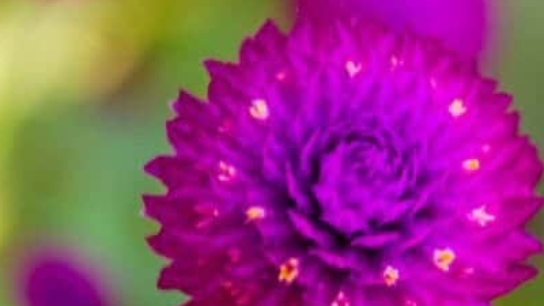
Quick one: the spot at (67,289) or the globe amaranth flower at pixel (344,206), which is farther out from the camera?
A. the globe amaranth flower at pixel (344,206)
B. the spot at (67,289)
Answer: B. the spot at (67,289)
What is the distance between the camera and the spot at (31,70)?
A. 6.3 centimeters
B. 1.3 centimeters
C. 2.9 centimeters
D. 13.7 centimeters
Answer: D. 13.7 centimeters
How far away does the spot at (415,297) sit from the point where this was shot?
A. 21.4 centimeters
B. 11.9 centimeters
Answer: B. 11.9 centimeters
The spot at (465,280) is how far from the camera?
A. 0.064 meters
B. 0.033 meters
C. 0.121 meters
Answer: C. 0.121 meters
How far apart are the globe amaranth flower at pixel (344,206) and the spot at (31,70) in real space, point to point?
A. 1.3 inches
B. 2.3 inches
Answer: A. 1.3 inches
